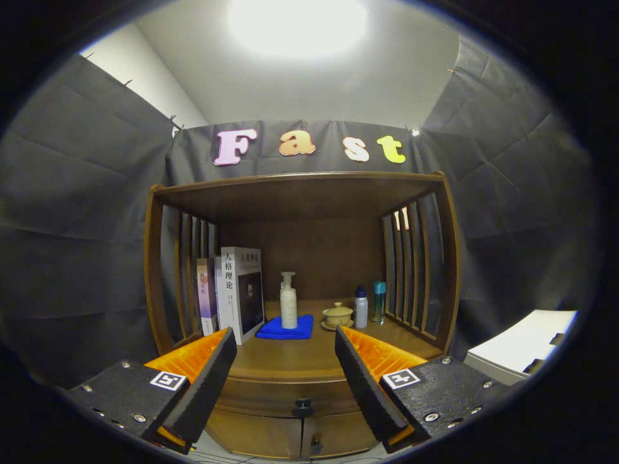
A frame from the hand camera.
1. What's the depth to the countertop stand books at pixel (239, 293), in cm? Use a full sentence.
The camera is separated from the countertop stand books at pixel (239, 293) by 42.0 centimetres.
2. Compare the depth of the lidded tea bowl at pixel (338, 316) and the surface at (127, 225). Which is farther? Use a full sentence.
Of the lidded tea bowl at pixel (338, 316) and the surface at (127, 225), the camera is farther from the surface at (127, 225).
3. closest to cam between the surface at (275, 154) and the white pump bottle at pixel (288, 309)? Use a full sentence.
Of the two, the surface at (275, 154) and the white pump bottle at pixel (288, 309), the one nearest the camera is the white pump bottle at pixel (288, 309).
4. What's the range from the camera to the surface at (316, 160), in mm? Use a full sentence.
The surface at (316, 160) sits 1177 millimetres from the camera.
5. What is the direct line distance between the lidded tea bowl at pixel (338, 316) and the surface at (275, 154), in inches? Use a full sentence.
The lidded tea bowl at pixel (338, 316) and the surface at (275, 154) are 41.7 inches apart.
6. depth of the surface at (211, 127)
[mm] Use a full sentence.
The surface at (211, 127) has a depth from the camera of 1179 millimetres.
